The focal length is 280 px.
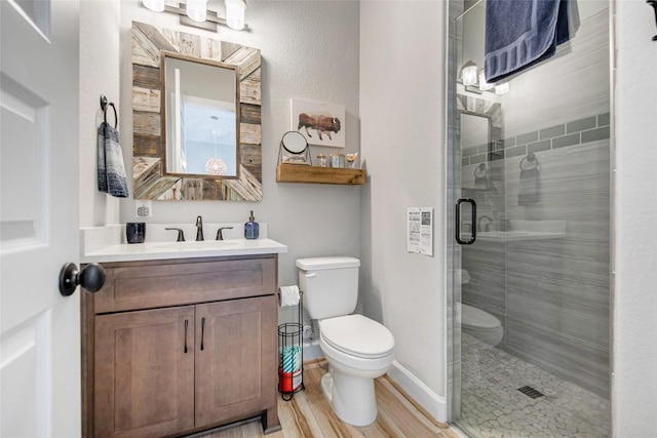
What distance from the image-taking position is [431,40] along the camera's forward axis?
1.57m

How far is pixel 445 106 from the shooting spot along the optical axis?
1.51 m

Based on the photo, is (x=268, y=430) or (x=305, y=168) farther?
(x=305, y=168)

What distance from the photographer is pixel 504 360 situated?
1498 millimetres

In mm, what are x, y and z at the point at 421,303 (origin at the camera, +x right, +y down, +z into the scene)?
(540, 489, 1655)

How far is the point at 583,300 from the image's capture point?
1338mm

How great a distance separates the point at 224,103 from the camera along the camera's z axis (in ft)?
6.28

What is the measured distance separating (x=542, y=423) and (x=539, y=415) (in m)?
0.03

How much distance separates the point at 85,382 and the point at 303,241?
1.37m

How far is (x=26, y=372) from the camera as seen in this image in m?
0.48

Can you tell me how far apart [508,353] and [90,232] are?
82.7 inches

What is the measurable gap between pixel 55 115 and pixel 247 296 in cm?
105

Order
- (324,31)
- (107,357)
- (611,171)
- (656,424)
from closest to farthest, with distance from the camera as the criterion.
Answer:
(656,424)
(611,171)
(107,357)
(324,31)

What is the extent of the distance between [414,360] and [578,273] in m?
0.97

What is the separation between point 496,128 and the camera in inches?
59.7

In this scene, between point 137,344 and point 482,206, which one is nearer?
point 137,344

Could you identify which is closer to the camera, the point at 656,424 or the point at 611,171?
the point at 656,424

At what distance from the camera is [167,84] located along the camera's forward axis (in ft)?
5.87

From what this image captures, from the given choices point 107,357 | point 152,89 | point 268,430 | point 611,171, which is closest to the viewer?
point 611,171

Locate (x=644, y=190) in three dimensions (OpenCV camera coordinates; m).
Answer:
(0.90, -0.08, 0.81)

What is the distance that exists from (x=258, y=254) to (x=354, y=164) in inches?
48.5

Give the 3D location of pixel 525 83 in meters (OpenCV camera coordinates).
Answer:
(0.97, -0.67, 1.41)

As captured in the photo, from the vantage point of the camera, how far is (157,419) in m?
1.27
